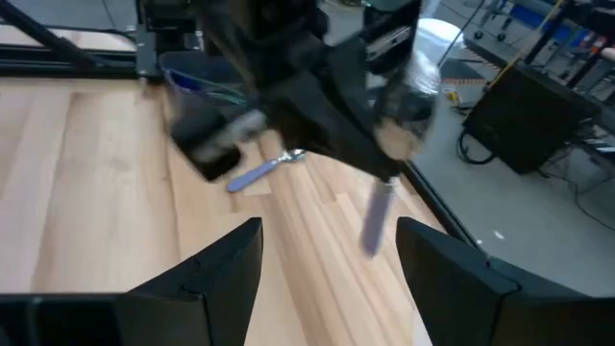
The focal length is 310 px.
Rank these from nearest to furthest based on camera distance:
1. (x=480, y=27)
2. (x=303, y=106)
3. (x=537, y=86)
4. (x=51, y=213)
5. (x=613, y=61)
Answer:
(x=303, y=106) → (x=51, y=213) → (x=537, y=86) → (x=613, y=61) → (x=480, y=27)

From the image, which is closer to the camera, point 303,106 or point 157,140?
point 303,106

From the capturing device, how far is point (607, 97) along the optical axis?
2.30 metres

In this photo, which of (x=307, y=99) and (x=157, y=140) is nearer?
(x=307, y=99)

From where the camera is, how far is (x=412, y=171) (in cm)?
56.3

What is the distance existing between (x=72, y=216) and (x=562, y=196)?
112.94 inches

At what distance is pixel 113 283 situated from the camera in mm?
327

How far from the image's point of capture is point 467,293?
0.07 meters

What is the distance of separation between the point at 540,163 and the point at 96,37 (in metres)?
2.57

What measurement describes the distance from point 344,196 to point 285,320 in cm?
21.9

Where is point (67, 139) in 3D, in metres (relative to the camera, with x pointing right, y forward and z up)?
(-0.343, 0.444, 0.050)

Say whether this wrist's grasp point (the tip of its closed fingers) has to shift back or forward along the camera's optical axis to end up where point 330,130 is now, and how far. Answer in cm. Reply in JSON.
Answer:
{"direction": "forward", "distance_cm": 7.3}

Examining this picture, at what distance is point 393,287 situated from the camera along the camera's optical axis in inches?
15.98

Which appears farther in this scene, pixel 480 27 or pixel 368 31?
pixel 480 27

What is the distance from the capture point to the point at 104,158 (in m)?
0.44

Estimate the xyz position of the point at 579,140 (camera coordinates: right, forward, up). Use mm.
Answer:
(1924, 2167, 238)

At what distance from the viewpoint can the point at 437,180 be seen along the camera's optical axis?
80.77 inches

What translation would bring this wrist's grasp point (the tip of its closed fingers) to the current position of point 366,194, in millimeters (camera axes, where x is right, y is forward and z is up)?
(90, 408, -15)

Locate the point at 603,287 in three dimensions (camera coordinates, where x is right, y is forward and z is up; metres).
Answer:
(1.642, 1.707, -0.623)

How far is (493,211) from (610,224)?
0.95 m

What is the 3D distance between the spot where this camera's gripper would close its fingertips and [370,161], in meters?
0.07

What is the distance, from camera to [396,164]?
6.77 inches

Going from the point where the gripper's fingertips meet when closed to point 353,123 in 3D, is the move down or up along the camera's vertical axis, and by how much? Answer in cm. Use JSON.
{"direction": "up", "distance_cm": 4.9}

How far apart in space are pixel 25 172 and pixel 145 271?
21.6 cm

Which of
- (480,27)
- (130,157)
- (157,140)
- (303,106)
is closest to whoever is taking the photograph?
(303,106)

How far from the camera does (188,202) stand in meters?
0.42

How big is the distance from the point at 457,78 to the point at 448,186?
194.1cm
